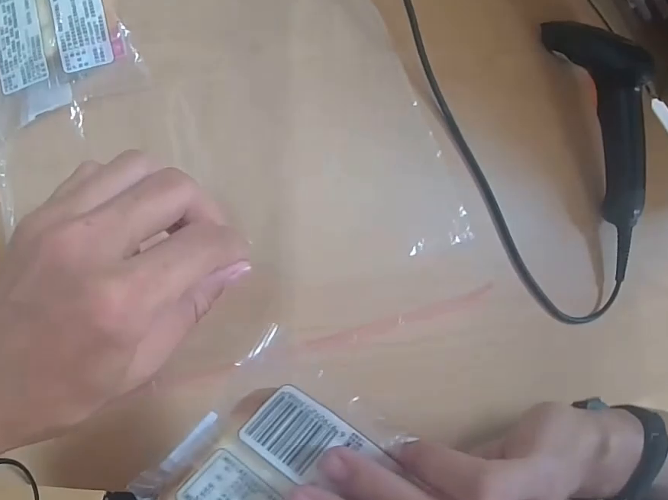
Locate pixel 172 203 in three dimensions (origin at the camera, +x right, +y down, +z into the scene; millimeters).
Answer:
(-61, -18, 169)

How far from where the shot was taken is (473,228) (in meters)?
0.314

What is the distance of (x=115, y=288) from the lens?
13.6cm

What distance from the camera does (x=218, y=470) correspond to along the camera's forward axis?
18.3cm

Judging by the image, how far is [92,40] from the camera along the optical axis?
0.235 m

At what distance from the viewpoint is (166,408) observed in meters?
0.268

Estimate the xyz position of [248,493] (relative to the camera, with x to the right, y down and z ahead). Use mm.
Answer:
(-31, 105, 180)

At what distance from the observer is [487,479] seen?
0.150 meters

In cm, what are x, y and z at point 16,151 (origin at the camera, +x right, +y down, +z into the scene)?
(-18.7, -6.0, 22.9)

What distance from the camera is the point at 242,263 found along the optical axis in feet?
0.673

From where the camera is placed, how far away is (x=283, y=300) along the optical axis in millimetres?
283

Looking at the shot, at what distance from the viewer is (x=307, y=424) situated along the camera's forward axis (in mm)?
190
